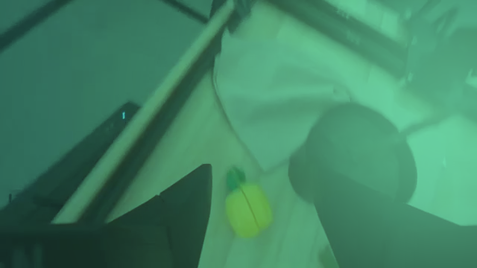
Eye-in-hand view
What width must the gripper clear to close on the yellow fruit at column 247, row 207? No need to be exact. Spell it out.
Forty-three millimetres.
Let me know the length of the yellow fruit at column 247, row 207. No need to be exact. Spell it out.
Seventy-five millimetres.
